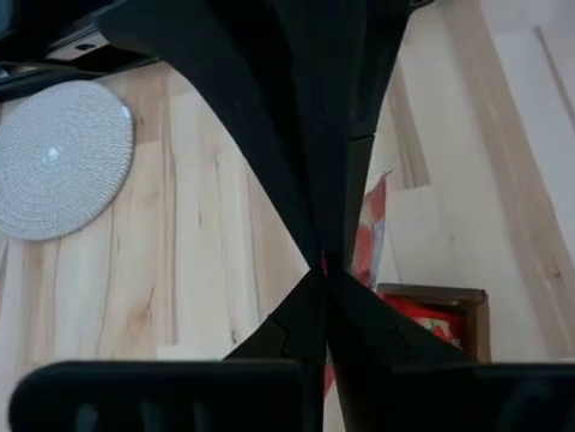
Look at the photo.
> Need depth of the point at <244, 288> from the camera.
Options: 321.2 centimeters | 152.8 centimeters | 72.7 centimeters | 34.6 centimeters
34.6 centimeters
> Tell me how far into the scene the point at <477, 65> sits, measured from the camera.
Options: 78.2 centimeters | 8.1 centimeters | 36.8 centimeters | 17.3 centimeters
36.8 centimeters
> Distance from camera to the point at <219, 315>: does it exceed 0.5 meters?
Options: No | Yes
No
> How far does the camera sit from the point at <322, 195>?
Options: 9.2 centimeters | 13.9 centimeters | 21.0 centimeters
9.2 centimeters
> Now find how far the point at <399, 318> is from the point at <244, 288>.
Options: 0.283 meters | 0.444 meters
0.283 meters
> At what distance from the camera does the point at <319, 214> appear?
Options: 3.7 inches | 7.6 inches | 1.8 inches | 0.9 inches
3.7 inches
